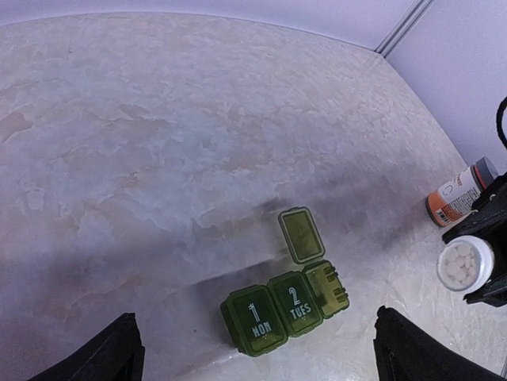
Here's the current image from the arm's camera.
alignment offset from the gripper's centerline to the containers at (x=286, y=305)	Right: 0.019 metres, down: 0.049 metres.
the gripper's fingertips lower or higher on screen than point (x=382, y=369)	Higher.
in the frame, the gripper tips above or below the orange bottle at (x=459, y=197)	Below.
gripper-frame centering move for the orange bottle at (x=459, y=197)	Right: 0.261 metres, down: 0.049 metres.
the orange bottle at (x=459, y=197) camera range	0.292 metres.
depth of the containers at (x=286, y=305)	0.164 metres.
